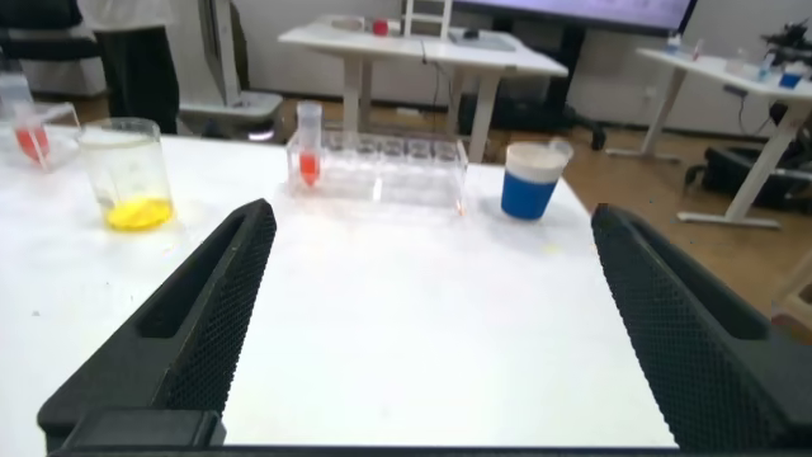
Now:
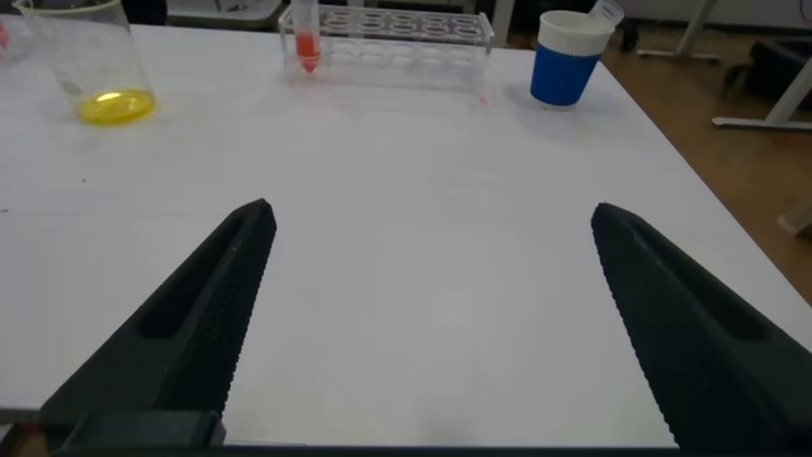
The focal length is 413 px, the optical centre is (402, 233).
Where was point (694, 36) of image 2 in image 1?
[654, 138]
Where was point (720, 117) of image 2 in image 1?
[683, 212]
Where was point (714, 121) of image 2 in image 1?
[679, 215]
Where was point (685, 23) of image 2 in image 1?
[646, 127]
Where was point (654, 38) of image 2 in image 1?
[619, 138]
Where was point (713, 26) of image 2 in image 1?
[670, 130]
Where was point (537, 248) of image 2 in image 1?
[504, 354]
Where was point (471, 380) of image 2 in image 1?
out of view
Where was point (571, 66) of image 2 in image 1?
[533, 190]
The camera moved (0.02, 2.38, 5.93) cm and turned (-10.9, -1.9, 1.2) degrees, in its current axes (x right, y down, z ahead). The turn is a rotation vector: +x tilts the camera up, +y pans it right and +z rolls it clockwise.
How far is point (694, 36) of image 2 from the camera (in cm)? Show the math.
In image 1: (654, 138)
Lens distortion: small
Without the rotation = (654, 138) rotated by (10.9, 1.9, -1.2) degrees = (688, 41)
Parallax in x = 688 - 694 = -6 px, too small to triangulate
Estimated depth: about 260.5 cm
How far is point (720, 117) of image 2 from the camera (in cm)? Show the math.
In image 1: (683, 212)
Lens distortion: small
Without the rotation = (683, 212) rotated by (10.9, 1.9, -1.2) degrees = (711, 124)
Parallax in x = 711 - 720 = -9 px, too small to triangulate
Estimated depth: about 212.1 cm
